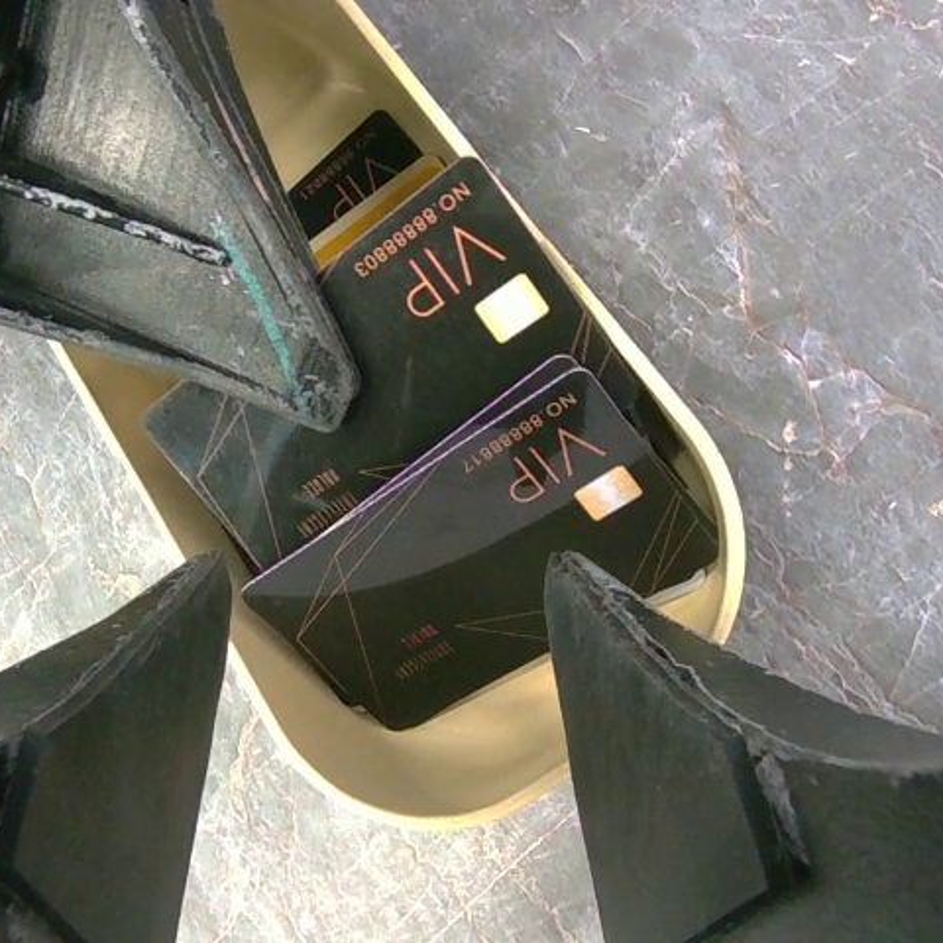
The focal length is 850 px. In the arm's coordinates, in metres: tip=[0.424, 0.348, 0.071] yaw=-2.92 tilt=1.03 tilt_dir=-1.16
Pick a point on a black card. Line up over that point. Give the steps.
Black card: pixel (401, 600)
Spot straight below the gripper: (414, 570)
Error right in the picture ≈ -0.004 m
Error up in the picture ≈ -0.006 m
Picture right, in the arm's axes = (cos(yaw), sin(yaw)) = (cos(-2.92), sin(-2.92)) = (-0.976, -0.220)
Picture up, in the arm's axes = (-sin(yaw), cos(yaw)) = (0.220, -0.976)
Move = error right × picture right + error up × picture up = -0.004 × (-0.976, -0.220) + (-0.006) × (0.220, -0.976) = (0.003, 0.007) m
Target = tip + move = (0.424, 0.348) + (0.003, 0.007) = (0.427, 0.355) m
Distance to move = √(0.003² + 0.007²) = 0.008 m
Lined up before the move (within 0.02 m)? 0.008 < 0.02, so yes
